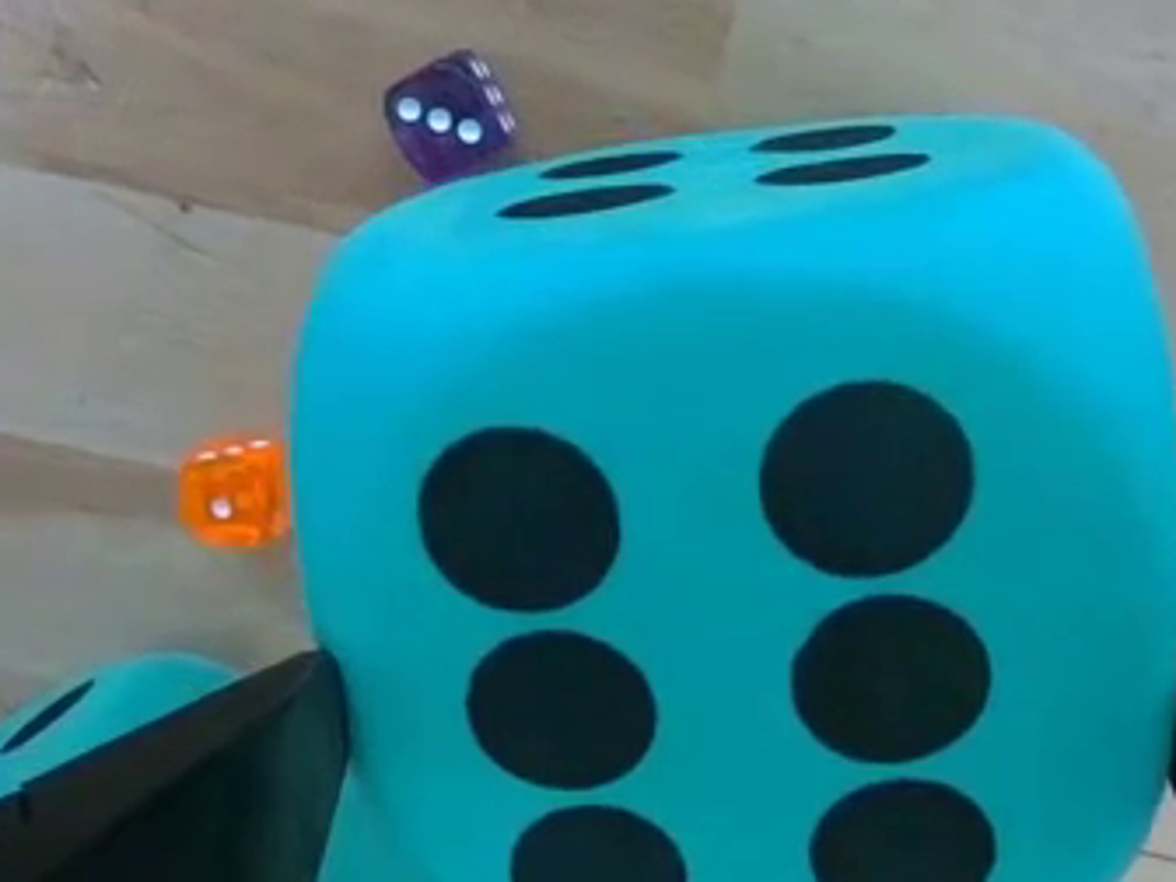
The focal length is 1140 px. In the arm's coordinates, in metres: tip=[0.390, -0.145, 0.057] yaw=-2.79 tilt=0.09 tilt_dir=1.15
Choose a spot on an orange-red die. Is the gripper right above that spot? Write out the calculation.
Orange-red die: pixel (239, 463)
Spot straight below the gripper: (762, 690)
Error right in the picture ~ -0.079 m
Error up in the picture ~ -0.004 m
Picture right, in the arm's axes = (cos(yaw), sin(yaw)) = (cos(-2.79), sin(-2.79)) = (-0.939, -0.344)
Picture up, in the arm's axes = (-sin(yaw), cos(yaw)) = (0.344, -0.939)
Move = error right * picture right + error up * picture up = -0.079 * (-0.939, -0.344) + (-0.004) * (0.344, -0.939) = (0.073, 0.031) m
Goal = tip + move = (0.390, -0.145) + (0.073, 0.031) = (0.463, -0.114) m
Distance to move = sqrt(0.073**2 + 0.031**2) = 0.079 m
Lined up (within 0.02 m)? 0.079 >= 0.02, so no
